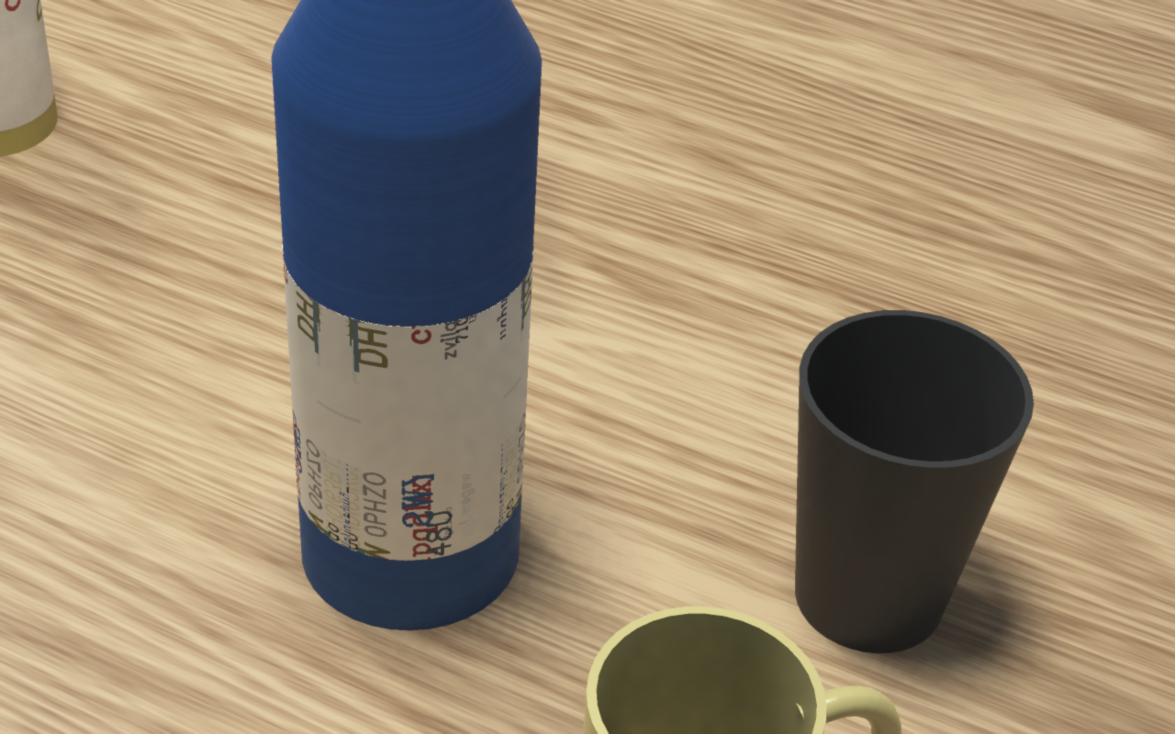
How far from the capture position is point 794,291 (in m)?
0.931

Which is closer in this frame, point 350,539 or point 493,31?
point 493,31

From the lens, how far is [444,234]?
636 millimetres

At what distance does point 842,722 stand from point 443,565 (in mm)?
161

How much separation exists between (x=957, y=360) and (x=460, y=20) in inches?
9.87

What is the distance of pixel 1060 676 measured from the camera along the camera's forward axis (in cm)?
76.2

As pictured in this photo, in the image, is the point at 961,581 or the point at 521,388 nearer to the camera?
the point at 521,388

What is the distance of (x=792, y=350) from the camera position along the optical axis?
899mm

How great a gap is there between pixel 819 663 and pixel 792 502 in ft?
0.287

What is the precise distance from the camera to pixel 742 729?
2.176 feet

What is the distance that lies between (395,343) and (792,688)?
17.5 cm

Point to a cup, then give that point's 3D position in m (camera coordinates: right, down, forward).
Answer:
(884, 506), at (0.106, 0.050, 0.700)

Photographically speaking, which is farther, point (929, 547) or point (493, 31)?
point (929, 547)

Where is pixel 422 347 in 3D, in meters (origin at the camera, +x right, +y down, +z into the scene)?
(-0.056, -0.007, 0.665)

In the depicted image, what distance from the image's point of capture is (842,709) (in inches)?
24.67

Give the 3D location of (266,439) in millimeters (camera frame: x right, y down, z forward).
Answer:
(-137, 31, 836)

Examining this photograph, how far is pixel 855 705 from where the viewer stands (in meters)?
0.628

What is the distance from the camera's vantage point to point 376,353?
0.667 metres
